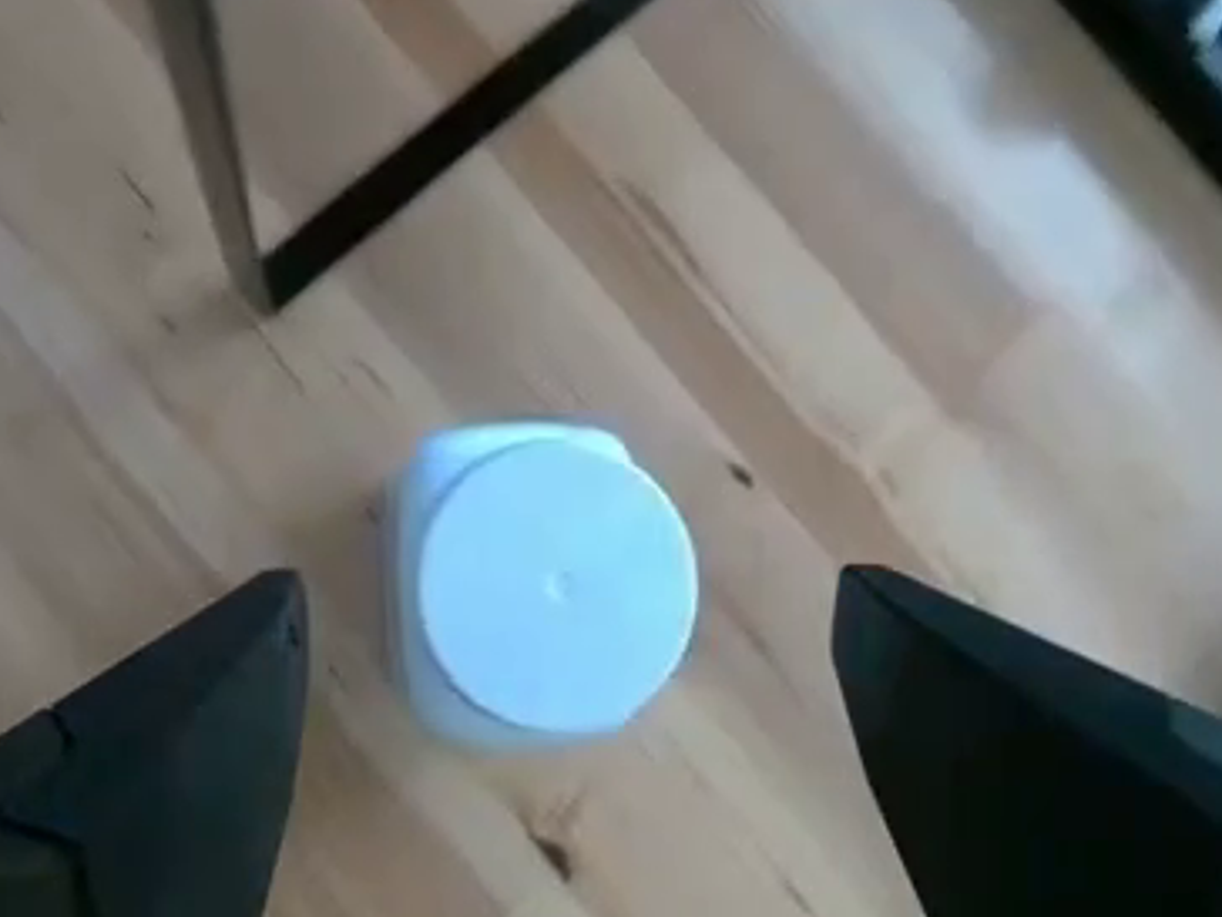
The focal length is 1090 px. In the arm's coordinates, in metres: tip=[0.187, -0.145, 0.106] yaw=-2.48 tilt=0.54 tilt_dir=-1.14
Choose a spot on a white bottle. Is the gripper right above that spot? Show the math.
White bottle: at (542, 552)
Going straight down, the gripper lands at: (534, 609)
Offset right in the picture ~ 0.002 m
Offset up in the picture ~ 0.007 m
Picture right, in the arm's axes = (cos(yaw), sin(yaw)) = (cos(-2.48), sin(-2.48)) = (-0.789, -0.614)
Picture up, in the arm's axes = (-sin(yaw), cos(yaw)) = (0.614, -0.789)
Move = offset right * picture right + offset up * picture up = 0.002 * (-0.789, -0.614) + 0.007 * (0.614, -0.789) = (0.003, -0.007) m
Goal = tip + move = (0.187, -0.145) + (0.003, -0.007) = (0.190, -0.152) m
Distance to move = sqrt(0.003**2 + (-0.007)**2) = 0.008 m
Lined up (within 0.02 m)? 0.008 < 0.02, so yes
